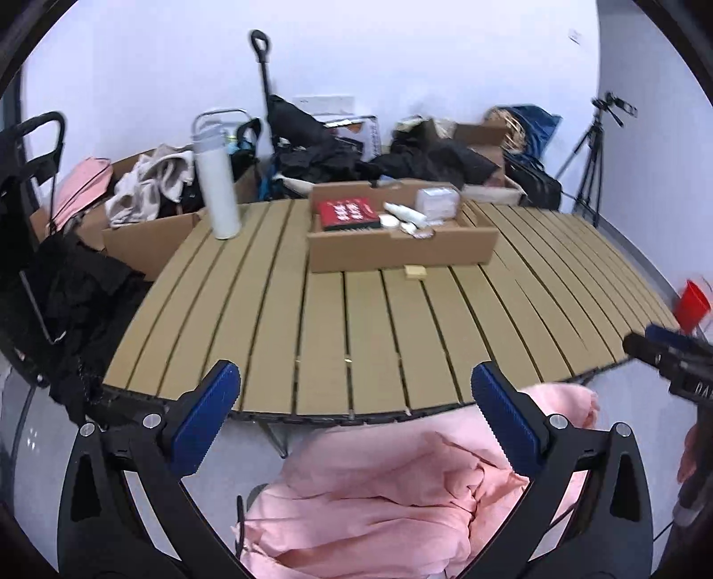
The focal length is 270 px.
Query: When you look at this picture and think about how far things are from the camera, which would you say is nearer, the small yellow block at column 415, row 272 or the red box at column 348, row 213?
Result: the small yellow block
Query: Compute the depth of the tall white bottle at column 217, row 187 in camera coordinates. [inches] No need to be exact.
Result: 17 inches
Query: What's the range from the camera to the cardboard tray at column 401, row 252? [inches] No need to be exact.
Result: 16 inches
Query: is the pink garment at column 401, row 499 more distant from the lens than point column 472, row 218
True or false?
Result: false
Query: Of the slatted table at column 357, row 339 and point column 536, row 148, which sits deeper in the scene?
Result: point column 536, row 148
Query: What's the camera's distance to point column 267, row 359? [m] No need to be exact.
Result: 0.30 metres
